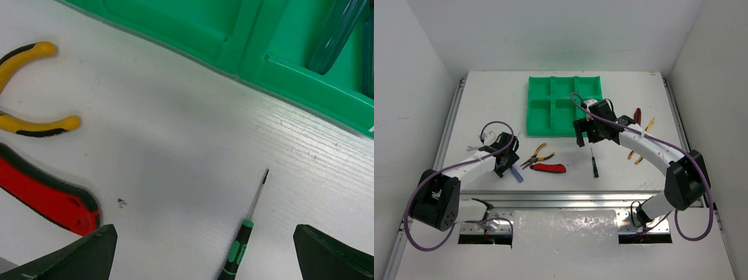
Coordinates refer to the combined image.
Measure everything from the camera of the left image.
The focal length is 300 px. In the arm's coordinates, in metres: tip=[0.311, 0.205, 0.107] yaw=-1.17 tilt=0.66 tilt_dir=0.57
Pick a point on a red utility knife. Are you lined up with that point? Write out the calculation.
Red utility knife: pixel (33, 186)
Going straight down, the gripper lands at: (222, 184)
Error right in the image: about -0.168 m
Error up in the image: about 0.000 m
Image right, in the arm's axes = (cos(yaw), sin(yaw)) = (cos(-1.17), sin(-1.17)) = (0.390, -0.921)
Image up, in the arm's axes = (-sin(yaw), cos(yaw)) = (0.921, 0.390)
Move = error right * image right + error up * image up = -0.168 * (0.390, -0.921) + 0.000 * (0.921, 0.390) = (-0.066, 0.155) m
New position = tip + move = (0.311, 0.205) + (-0.066, 0.155) = (0.245, 0.360) m
Length of the move = sqrt((-0.066)^2 + 0.155^2) = 0.168 m
Lined up (within 0.02 m)? 0.168 >= 0.02, so no
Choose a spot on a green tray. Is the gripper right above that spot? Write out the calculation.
Green tray: pixel (190, 30)
Going straight down, the gripper lands at: (222, 184)
Error right in the image: about -0.019 m
Error up in the image: about 0.114 m
Image right, in the arm's axes = (cos(yaw), sin(yaw)) = (cos(-1.17), sin(-1.17)) = (0.390, -0.921)
Image up, in the arm's axes = (-sin(yaw), cos(yaw)) = (0.921, 0.390)
Move = error right * image right + error up * image up = -0.019 * (0.390, -0.921) + 0.114 * (0.921, 0.390) = (0.098, 0.062) m
New position = tip + move = (0.311, 0.205) + (0.098, 0.062) = (0.409, 0.267) m
Length of the move = sqrt(0.098^2 + 0.062^2) = 0.116 m
Lined up (within 0.02 m)? 0.116 >= 0.02, so no
